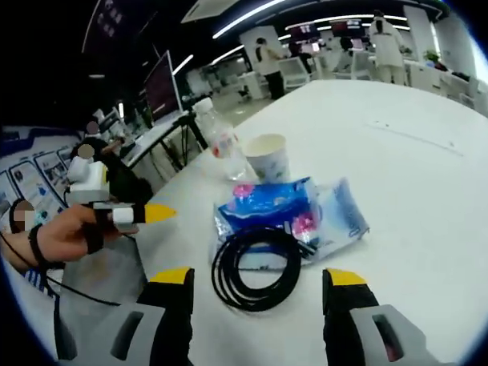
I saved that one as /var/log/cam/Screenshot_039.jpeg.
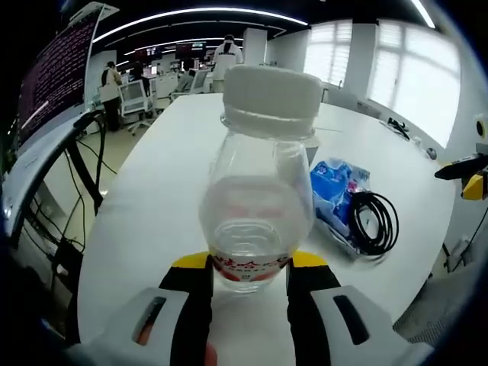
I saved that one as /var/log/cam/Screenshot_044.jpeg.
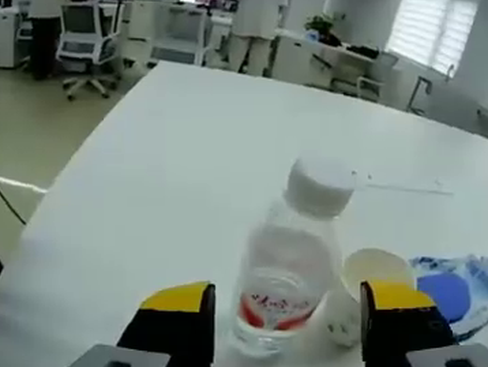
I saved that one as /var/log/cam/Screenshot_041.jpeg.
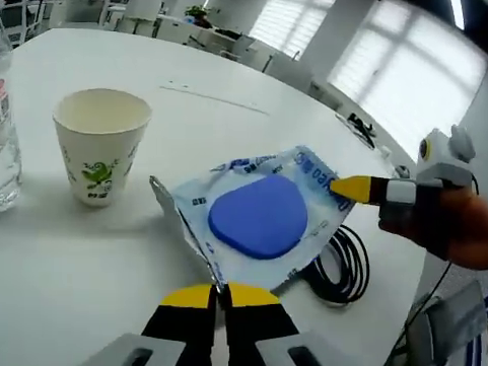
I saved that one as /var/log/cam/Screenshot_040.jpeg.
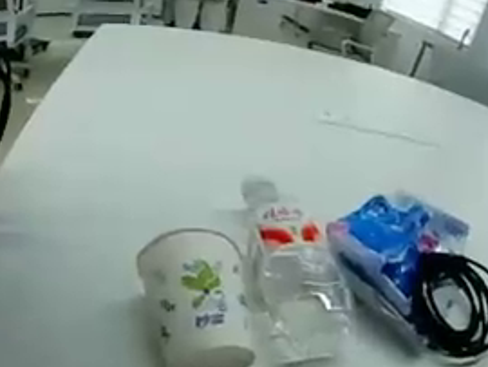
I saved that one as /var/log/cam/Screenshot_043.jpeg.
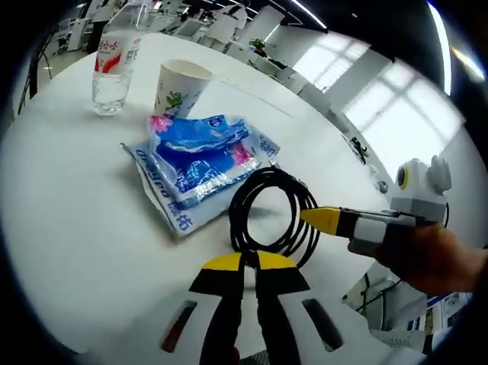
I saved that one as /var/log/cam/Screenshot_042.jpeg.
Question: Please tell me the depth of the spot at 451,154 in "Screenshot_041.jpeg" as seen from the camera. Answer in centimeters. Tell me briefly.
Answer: Estimated at 75.8 cm.

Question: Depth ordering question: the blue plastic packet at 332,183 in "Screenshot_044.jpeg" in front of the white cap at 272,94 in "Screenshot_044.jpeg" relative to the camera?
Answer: nope

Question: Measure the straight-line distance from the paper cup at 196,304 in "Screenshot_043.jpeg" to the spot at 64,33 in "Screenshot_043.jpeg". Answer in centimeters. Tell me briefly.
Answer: Close to 446.3 cm.

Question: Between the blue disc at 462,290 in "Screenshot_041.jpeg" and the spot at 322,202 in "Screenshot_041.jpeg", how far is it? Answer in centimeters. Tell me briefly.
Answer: Approximately 31.7 cm.

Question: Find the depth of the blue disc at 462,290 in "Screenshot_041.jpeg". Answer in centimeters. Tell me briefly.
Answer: Maybe 27.7 cm.

